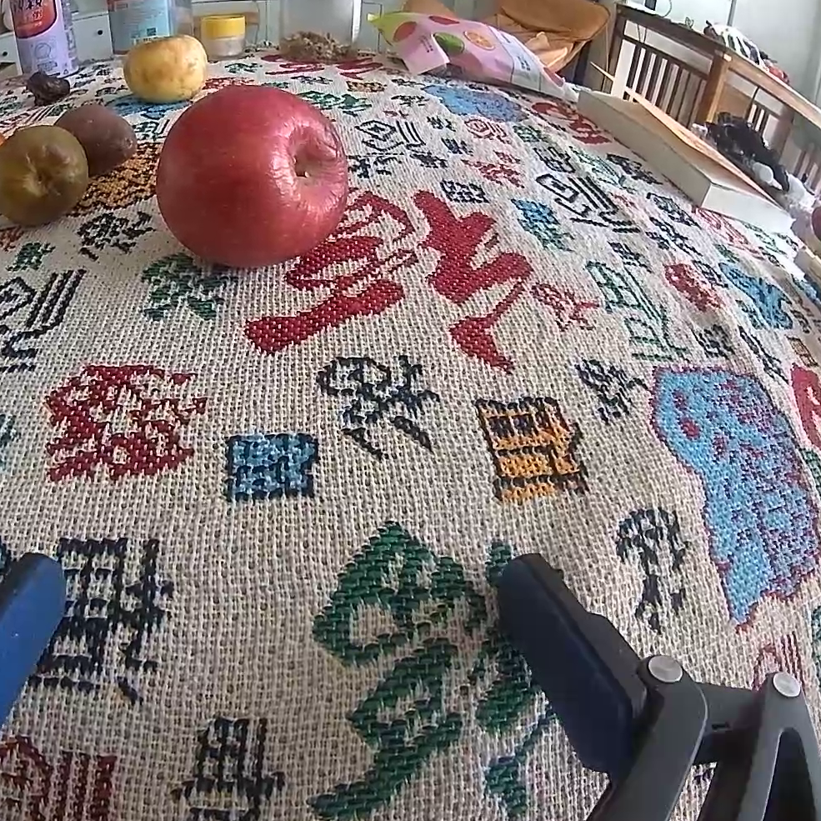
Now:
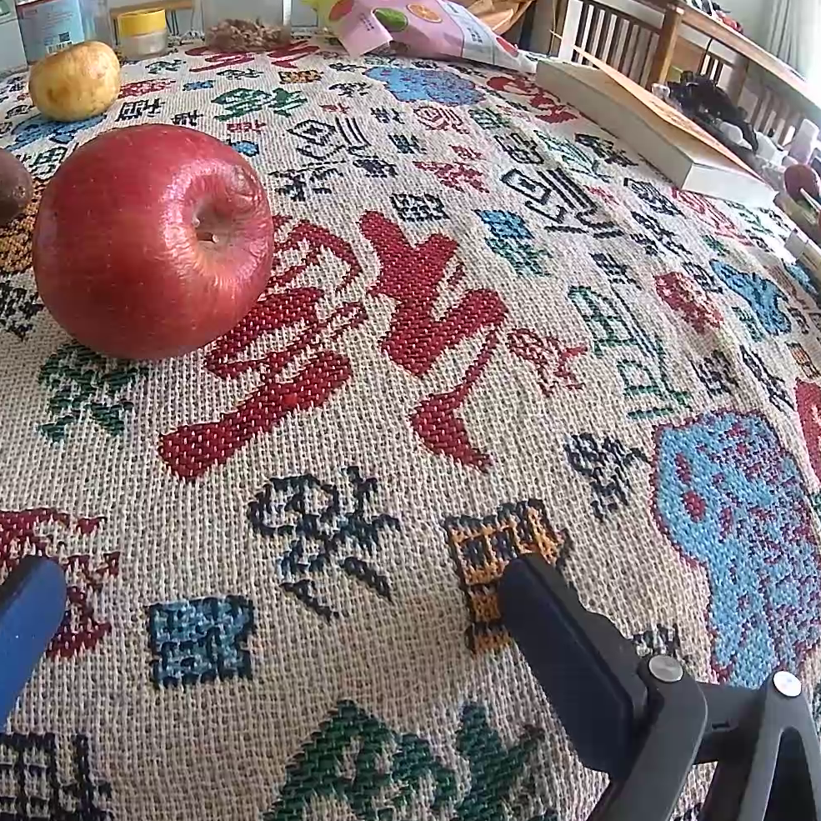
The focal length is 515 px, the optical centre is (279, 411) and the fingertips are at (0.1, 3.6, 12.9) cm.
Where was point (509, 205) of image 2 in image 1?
[541, 199]
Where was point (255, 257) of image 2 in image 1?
[334, 196]
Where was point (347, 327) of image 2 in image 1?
[401, 265]
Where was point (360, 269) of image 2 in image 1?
[413, 229]
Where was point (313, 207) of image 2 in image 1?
[376, 183]
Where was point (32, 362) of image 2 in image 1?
[135, 267]
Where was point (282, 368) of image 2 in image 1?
[348, 287]
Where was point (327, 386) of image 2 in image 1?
[384, 302]
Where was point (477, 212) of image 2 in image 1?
[512, 201]
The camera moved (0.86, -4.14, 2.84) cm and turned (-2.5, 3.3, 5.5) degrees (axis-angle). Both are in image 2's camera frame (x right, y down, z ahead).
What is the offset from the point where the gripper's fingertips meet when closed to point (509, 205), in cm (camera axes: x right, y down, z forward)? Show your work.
Same point in image 1: (541, 199)
Lens distortion: too large to triangulate
Depth by eye ≈ 20.8 cm
Right of the camera ≈ 10.7 cm
Down from the camera ≈ -9.5 cm
Offset = (right, down, depth) − fingertips = (10.7, -9.5, 20.8) − (0.1, 3.6, 12.9) = (10.6, -13.1, 7.9) cm
Would closing now pinch that exact spot? no
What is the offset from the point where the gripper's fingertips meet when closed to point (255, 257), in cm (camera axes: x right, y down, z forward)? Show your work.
Same point in image 1: (334, 196)
Lens distortion: too large to triangulate
Depth by eye ≈ 13.7 cm
Right of the camera = (x − centre x) × depth / focal length = (255 − 279) × 13.7 / 515 = -0.6 cm
Down from the camera = (y − centre y) × depth / focal length = (257 − 411) × 13.7 / 515 = -4.1 cm
Offset = (right, down, depth) − fingertips = (-0.6, -4.1, 13.7) − (0.1, 3.6, 12.9) = (-0.7, -7.7, 0.8) cm
Would closing now pinch that exact spot? no
